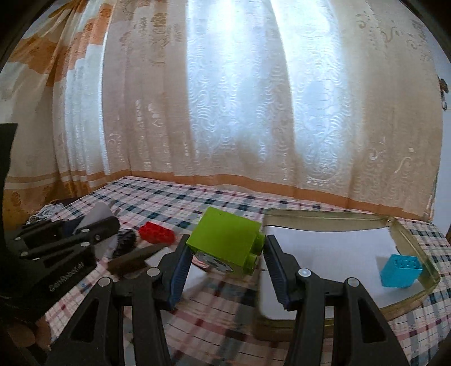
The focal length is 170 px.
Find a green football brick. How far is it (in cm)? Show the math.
Location: (226, 240)
Endpoints: (194, 230), (260, 253)
Apparent size = √((260 − 194)² + (253 − 230)²) = 70 px
Real size ≈ 4.3 cm
Distance from the camera = focal length × real size ÷ apparent size = 170 × 4.3 ÷ 70 = 10.4 cm
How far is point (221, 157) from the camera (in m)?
0.48
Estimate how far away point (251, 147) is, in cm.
42.5
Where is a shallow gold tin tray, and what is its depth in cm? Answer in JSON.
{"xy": [265, 329], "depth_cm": 11.6}
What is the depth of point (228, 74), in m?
0.38
